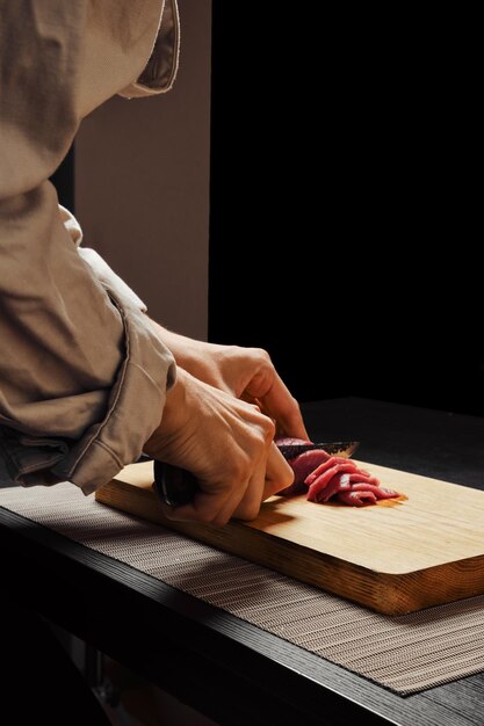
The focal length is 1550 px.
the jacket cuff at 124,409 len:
0.15 m
